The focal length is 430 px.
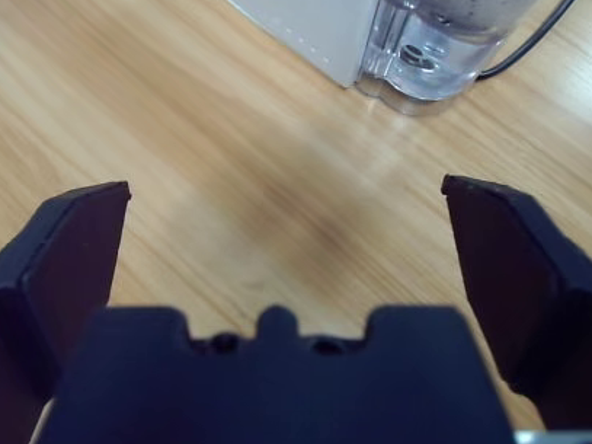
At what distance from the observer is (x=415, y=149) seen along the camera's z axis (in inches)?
12.26

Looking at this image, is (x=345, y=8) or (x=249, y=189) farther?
(x=249, y=189)

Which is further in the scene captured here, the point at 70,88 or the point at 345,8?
the point at 70,88

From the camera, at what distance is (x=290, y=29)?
1.002 feet

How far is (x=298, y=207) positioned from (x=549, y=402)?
224 mm

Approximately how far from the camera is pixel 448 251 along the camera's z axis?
0.971 feet

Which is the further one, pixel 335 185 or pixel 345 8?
pixel 335 185

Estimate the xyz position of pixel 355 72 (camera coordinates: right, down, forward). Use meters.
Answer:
(0.042, -0.105, 0.301)

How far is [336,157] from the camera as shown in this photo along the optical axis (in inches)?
12.15

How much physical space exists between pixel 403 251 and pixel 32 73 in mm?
306

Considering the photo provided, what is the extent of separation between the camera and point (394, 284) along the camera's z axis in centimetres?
29.0

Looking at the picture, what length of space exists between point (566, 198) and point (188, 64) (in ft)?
0.944

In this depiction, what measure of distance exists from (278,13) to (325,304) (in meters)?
0.205

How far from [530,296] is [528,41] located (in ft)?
1.035

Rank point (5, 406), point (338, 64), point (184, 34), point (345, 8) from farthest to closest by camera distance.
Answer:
point (184, 34) → point (338, 64) → point (345, 8) → point (5, 406)

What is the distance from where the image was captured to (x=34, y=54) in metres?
0.322

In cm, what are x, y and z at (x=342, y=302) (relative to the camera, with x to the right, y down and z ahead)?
(3.0, 5.2, 28.7)

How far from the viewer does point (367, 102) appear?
1.046 ft

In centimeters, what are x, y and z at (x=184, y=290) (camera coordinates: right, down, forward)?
(-7.4, 4.5, 28.5)

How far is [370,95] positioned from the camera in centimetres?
31.7

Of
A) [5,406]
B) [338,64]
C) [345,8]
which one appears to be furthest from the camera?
[338,64]

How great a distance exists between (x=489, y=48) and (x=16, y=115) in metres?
0.324

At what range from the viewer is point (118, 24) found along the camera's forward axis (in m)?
0.329
